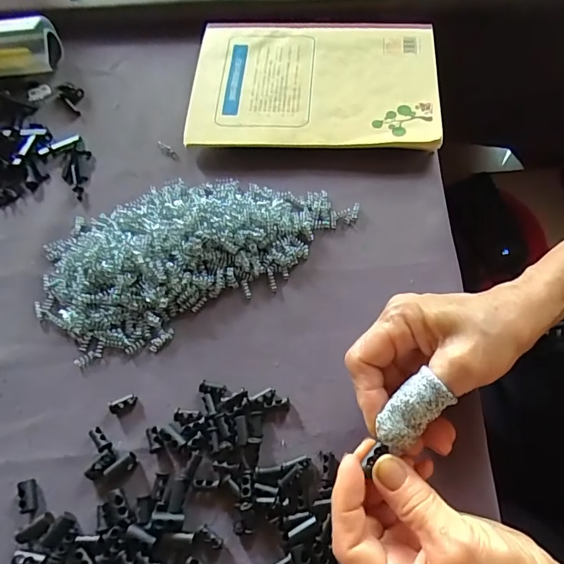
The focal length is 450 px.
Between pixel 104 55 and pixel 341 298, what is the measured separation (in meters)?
0.339

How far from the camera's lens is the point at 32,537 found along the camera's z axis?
28.1cm

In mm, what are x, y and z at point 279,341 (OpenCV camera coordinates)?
(1, 41, 308)

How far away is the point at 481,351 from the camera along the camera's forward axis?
0.211m

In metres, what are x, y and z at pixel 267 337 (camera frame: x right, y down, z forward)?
(-0.007, 0.039, 0.311)

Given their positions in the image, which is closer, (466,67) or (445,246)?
(445,246)

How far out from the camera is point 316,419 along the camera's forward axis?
283mm

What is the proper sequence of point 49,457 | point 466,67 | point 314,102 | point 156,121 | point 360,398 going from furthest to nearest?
point 466,67, point 156,121, point 314,102, point 49,457, point 360,398

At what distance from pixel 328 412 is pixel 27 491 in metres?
0.183

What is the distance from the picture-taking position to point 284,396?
11.49 inches

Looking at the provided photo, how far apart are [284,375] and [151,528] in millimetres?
113

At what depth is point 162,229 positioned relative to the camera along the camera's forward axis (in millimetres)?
339

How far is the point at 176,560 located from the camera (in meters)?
0.260

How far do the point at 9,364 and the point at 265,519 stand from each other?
205 millimetres

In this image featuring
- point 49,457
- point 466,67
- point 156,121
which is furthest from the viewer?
point 466,67

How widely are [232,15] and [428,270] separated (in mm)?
311

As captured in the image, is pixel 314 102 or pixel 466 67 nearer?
pixel 314 102

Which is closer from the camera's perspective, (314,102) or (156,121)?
(314,102)

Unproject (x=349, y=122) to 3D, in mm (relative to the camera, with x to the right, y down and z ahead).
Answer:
(58, -130, 365)

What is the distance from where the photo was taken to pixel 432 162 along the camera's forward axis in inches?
13.95

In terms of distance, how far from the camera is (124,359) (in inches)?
12.72

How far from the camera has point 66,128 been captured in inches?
16.63

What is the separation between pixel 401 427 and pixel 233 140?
0.859ft
